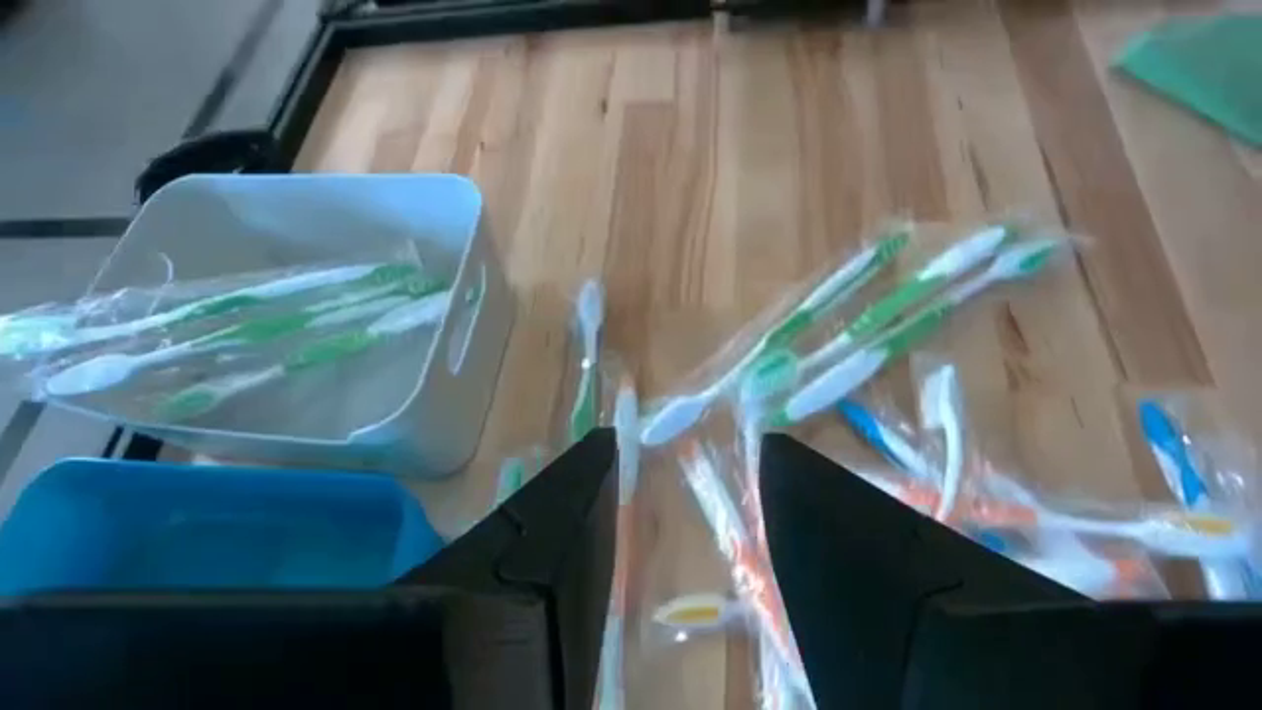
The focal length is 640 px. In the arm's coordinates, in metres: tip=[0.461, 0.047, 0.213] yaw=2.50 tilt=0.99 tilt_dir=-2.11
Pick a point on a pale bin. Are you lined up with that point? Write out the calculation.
Pale bin: pixel (444, 375)
Going straight down, the gripper lands at: (734, 678)
Offset right in the picture ≈ -0.115 m
Offset up in the picture ≈ 0.112 m
Picture right, in the arm's axes = (cos(yaw), sin(yaw)) = (cos(2.50), sin(2.50)) = (-0.801, 0.598)
Picture up, in the arm's axes = (-sin(yaw), cos(yaw)) = (-0.598, -0.801)
Move = offset right × picture right + offset up × picture up = -0.115 × (-0.801, 0.598) + 0.112 × (-0.598, -0.801) = (0.025, -0.158) m
Goal = tip + move = (0.461, 0.047) + (0.025, -0.158) = (0.486, -0.111) m
Length of the move = √(0.025² + (-0.158)²) = 0.160 m
Lined up (within 0.02 m)? 0.160 ≥ 0.02, so no
